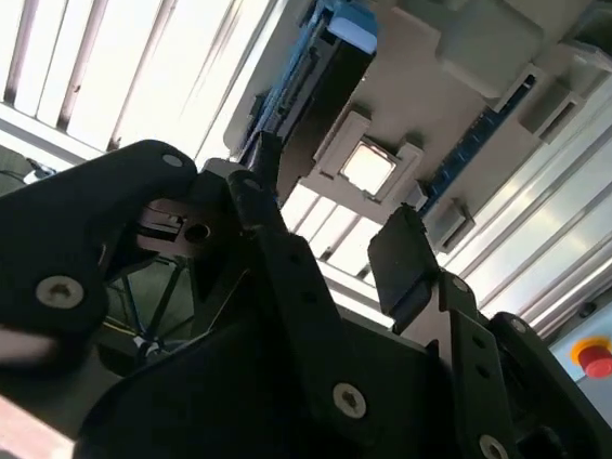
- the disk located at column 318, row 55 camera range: 14.9 cm.
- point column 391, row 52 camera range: 28.4 cm.
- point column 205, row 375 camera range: 6.6 cm.
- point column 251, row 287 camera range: 8.9 cm.
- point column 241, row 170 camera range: 11.5 cm.
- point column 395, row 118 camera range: 30.9 cm.
